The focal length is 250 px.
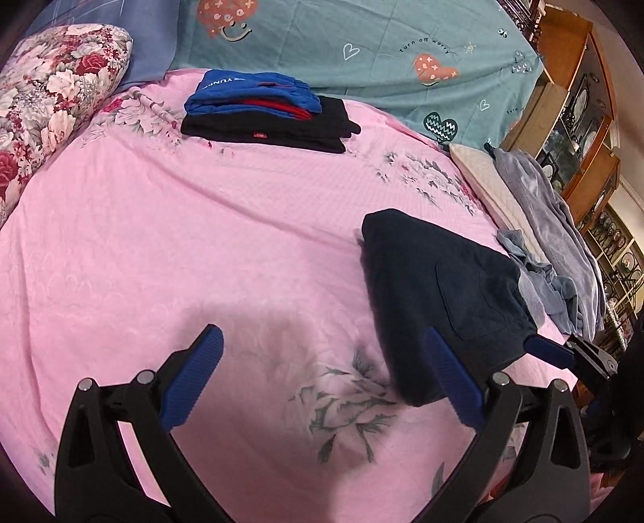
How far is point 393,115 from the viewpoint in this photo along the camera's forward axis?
0.660 metres

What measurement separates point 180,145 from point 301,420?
1.157 ft

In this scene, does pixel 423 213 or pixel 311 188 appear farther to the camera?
pixel 423 213

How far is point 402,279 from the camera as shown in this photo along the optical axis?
20.2cm

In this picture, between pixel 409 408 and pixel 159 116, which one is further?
pixel 159 116

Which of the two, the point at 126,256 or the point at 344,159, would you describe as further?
the point at 344,159

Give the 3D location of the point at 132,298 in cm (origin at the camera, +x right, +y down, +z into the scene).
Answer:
(-14.6, 3.3, 14.8)

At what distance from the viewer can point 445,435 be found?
139mm

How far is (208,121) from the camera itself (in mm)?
300

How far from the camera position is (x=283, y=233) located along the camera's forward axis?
248 millimetres

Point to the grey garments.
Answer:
(564, 241)

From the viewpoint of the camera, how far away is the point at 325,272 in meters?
0.233

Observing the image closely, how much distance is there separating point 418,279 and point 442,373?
0.406 feet

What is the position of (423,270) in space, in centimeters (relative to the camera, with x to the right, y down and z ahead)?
(9.1, 1.3, 20.7)

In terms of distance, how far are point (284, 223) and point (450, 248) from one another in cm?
17.6

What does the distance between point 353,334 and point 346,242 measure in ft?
0.359

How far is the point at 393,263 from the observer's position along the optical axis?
8.41 inches

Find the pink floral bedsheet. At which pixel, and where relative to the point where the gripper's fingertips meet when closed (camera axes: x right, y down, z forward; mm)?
(169, 258), offset (-129, -33, 53)

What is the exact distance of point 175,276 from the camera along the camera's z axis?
17.5 cm
